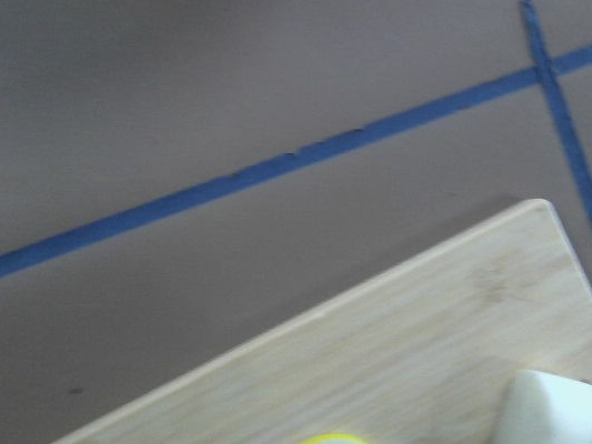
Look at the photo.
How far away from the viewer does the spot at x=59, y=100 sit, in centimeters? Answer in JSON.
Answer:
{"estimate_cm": 24.1}
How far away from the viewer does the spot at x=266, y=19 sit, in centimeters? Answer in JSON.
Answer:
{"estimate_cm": 24.8}
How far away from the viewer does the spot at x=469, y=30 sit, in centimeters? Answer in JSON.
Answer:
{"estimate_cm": 25.4}
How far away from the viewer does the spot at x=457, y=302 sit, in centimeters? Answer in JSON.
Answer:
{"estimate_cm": 22.9}
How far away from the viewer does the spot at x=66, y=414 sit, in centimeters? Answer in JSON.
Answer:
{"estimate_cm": 23.5}
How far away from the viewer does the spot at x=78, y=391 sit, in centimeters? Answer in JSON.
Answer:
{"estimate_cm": 23.6}
